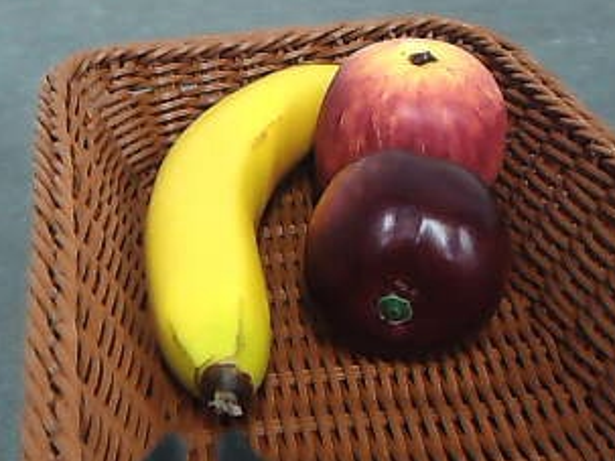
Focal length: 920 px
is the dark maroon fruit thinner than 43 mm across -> no
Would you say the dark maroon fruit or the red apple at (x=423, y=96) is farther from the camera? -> red apple
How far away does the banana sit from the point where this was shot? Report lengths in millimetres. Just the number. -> 320
